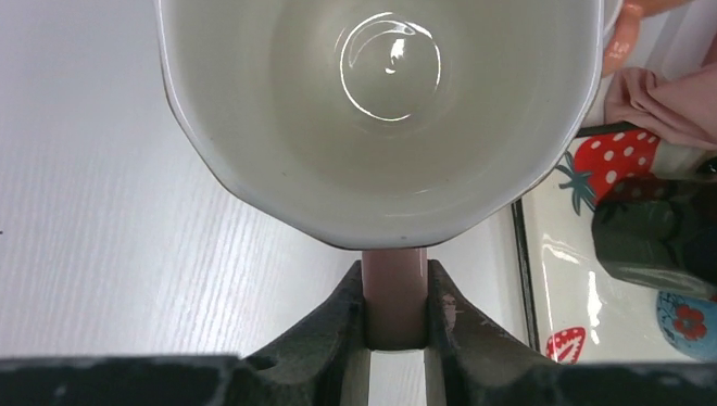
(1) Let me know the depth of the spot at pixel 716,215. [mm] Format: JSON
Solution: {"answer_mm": 235}
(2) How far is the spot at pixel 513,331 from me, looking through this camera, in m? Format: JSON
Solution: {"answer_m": 0.323}
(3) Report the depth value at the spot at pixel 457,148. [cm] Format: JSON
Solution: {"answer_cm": 11.9}
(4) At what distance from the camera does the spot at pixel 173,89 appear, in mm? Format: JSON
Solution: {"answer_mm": 93}
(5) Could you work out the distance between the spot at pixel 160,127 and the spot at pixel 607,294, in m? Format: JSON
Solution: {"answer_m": 0.327}
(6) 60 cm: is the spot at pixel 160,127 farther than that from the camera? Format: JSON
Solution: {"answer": false}
